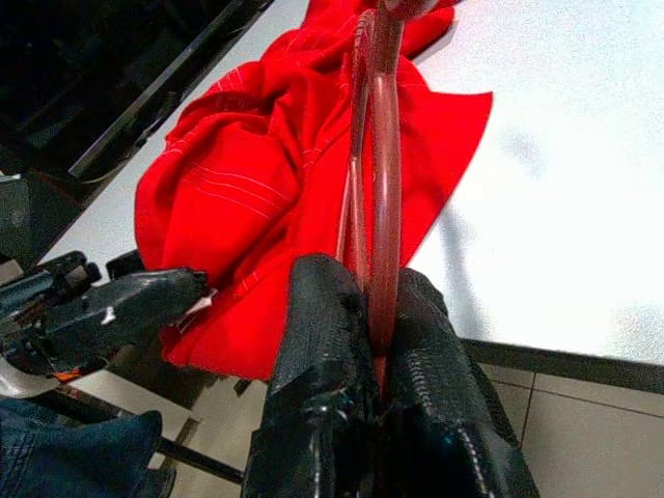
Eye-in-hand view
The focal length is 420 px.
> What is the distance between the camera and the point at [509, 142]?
roughly 7.6 inches
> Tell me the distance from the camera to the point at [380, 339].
roughly 2.6 inches
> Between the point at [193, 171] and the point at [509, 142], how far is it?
roughly 6.6 inches
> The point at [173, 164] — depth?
roughly 9.1 inches
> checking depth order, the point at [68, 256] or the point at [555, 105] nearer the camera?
the point at [555, 105]
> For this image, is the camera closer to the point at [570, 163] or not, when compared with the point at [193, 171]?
yes
